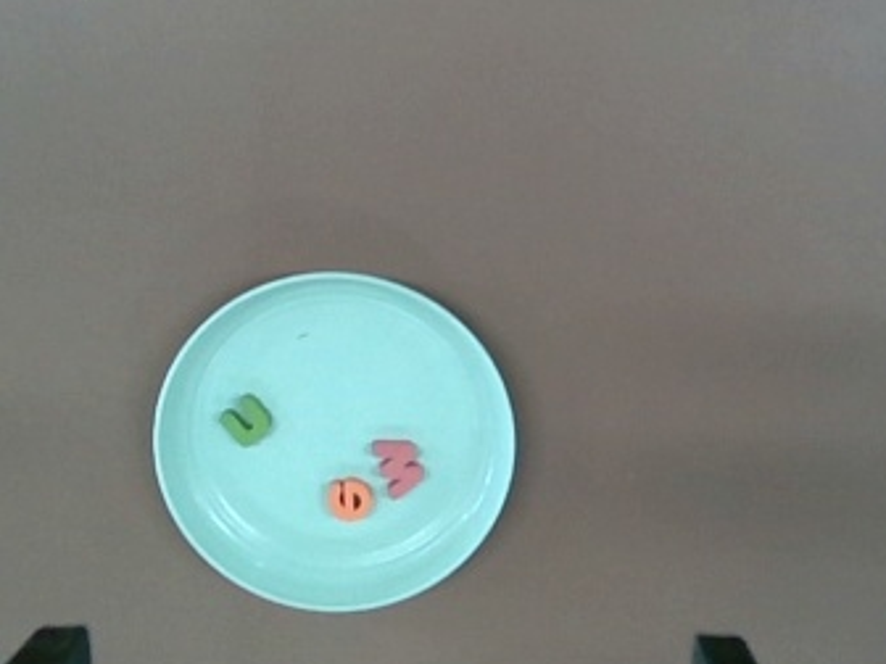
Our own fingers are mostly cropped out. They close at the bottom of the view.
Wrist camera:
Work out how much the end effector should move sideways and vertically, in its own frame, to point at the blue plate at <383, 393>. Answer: 3.3 centimeters to the left, 4.8 centimeters down
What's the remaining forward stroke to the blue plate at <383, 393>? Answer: about 40.8 centimeters
